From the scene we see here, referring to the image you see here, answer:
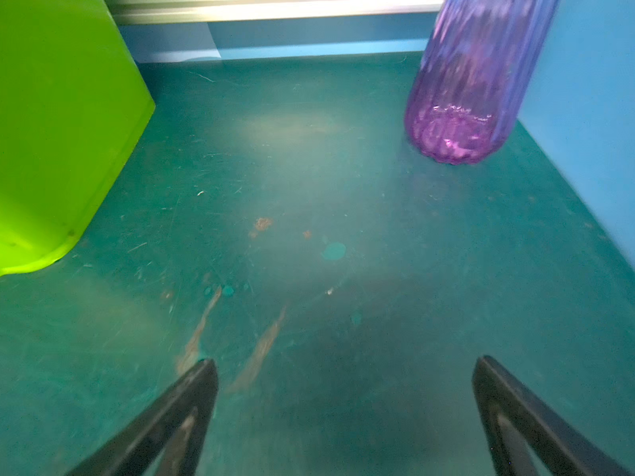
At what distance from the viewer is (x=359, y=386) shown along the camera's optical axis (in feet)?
0.56

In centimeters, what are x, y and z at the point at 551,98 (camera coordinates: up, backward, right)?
(13.4, -24.4, 24.2)

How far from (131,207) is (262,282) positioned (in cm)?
14.7

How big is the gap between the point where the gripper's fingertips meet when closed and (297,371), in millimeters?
89

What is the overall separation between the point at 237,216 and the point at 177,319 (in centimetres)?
8.8

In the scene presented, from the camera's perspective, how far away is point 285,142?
29.1 centimetres

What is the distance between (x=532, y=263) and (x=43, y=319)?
363mm

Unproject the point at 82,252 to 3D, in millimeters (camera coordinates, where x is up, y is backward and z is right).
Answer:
(-10, -233, -189)

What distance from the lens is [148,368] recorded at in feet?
0.61

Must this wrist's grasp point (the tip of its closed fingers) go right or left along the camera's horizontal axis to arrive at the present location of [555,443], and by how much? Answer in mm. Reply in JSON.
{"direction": "right", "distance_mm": 45}

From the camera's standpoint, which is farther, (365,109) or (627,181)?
(365,109)

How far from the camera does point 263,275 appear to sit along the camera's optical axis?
212 millimetres

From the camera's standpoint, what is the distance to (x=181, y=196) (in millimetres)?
259

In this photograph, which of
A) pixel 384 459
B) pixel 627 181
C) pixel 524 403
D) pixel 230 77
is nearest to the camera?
pixel 524 403

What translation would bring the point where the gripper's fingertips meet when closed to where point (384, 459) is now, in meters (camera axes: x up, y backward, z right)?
(-0.070, -0.053, 0.030)

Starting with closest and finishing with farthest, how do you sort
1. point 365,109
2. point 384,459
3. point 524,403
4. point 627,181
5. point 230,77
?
point 524,403, point 384,459, point 627,181, point 365,109, point 230,77

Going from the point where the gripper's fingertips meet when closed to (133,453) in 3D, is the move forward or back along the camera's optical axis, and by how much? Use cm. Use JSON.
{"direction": "back", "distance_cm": 2.3}

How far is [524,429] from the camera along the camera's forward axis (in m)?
0.06

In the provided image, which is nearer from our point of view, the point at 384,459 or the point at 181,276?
the point at 384,459

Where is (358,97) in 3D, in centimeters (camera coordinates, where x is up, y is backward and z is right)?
(16.9, -32.6, 5.4)

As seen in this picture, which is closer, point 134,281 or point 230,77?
point 134,281

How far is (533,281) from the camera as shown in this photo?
0.19 meters

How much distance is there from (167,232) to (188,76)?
0.25 m

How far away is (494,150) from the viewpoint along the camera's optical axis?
0.772ft

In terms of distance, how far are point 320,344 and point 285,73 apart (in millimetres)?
342

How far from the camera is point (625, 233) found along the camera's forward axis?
0.636ft

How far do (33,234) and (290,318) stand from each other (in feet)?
0.62
